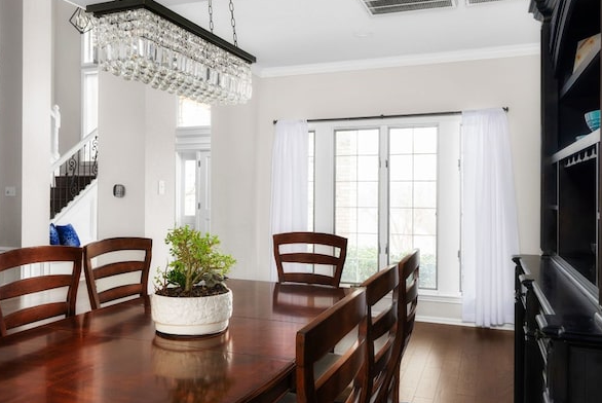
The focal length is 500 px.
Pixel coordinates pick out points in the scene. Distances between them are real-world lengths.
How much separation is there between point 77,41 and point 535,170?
26.3 feet

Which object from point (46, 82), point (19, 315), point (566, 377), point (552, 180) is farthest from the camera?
point (46, 82)

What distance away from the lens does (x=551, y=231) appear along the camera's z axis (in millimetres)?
2771

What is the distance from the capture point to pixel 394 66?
511 centimetres

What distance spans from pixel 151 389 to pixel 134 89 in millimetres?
3343

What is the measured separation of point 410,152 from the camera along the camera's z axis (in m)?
5.12

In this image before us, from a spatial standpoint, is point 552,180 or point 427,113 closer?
point 552,180

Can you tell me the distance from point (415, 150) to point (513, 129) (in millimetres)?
930

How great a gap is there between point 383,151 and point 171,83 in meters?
3.20

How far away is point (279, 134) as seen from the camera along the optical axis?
5489 mm

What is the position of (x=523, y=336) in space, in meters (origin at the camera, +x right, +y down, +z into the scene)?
(1.12, 0.68, 2.53)

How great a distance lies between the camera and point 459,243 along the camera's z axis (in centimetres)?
495

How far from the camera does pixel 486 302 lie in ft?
15.4

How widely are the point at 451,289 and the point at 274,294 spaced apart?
9.65 ft

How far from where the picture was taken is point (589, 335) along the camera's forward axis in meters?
1.26

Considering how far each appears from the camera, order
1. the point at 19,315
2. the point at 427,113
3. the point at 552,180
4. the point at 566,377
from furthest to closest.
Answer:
1. the point at 427,113
2. the point at 552,180
3. the point at 19,315
4. the point at 566,377

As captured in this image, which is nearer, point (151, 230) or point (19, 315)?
point (19, 315)

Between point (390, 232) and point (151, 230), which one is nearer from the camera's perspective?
point (151, 230)

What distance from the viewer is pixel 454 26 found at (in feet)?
13.5

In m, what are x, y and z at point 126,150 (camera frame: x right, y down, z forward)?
(-1.45, -0.43, 4.19)

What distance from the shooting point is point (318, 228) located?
5.47m

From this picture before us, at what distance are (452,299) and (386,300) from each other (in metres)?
0.65

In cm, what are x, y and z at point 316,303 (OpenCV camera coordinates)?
(8, 48, 238)
